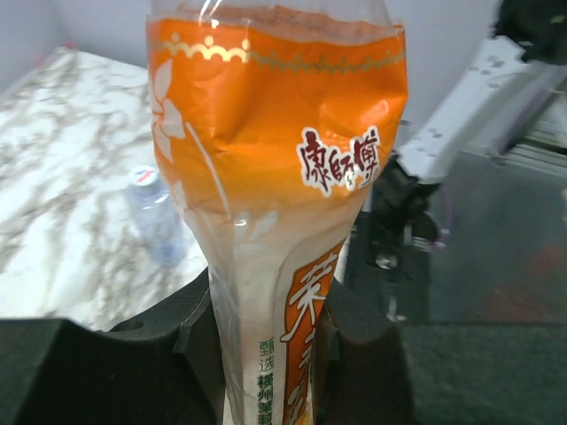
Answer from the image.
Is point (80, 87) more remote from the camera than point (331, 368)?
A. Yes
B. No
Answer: A
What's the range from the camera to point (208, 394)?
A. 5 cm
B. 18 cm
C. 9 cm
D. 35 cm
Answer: C
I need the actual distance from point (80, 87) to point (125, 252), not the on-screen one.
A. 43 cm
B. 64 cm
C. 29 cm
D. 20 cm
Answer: A
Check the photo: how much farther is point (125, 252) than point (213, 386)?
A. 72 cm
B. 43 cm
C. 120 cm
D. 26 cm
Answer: B
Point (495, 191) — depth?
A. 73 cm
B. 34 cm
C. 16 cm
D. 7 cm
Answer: A
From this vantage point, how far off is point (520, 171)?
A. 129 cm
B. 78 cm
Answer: B
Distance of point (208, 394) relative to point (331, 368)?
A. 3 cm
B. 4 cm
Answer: B
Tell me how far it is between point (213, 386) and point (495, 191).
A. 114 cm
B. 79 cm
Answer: B
